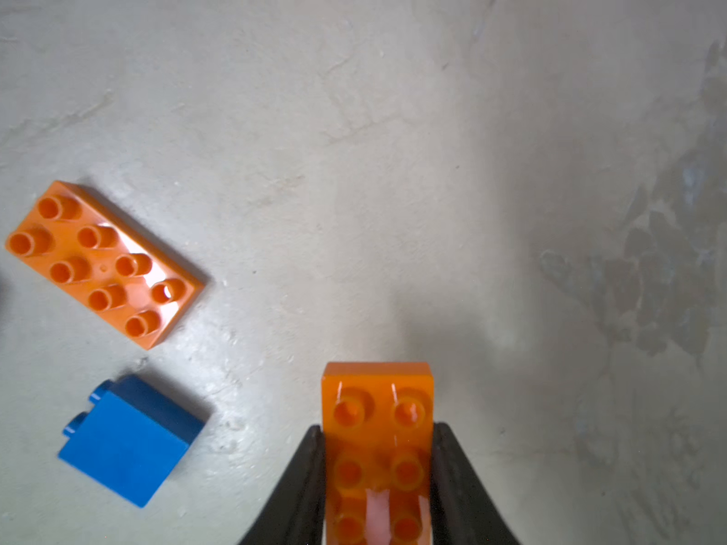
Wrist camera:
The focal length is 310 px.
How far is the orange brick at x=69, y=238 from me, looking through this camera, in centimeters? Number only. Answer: 12.1
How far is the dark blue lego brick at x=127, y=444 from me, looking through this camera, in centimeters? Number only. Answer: 12.5
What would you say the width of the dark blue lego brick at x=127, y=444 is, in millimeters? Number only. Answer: 39
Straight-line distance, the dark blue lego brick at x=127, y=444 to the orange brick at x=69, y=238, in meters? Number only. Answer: 0.080
